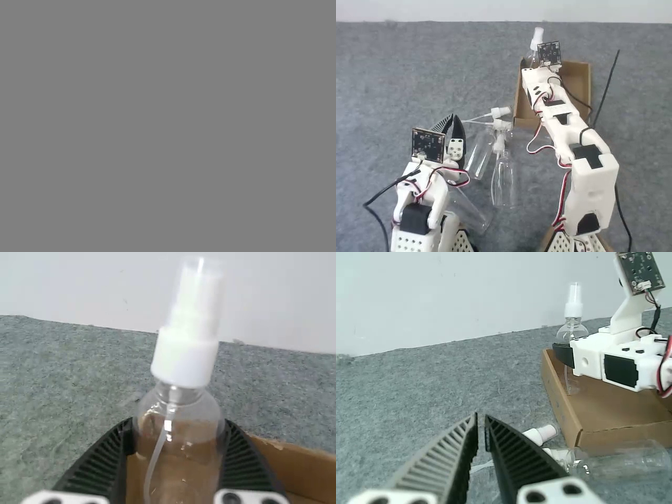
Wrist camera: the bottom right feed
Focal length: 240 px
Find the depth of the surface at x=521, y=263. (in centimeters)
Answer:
51.2 centimeters from the camera.
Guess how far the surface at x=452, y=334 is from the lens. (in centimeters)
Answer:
55.9 centimeters.
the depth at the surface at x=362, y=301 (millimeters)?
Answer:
Its depth is about 485 millimeters.
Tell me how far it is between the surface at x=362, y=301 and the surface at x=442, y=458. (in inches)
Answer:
The distance is about 19.9 inches.
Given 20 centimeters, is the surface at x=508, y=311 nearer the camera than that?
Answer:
nope
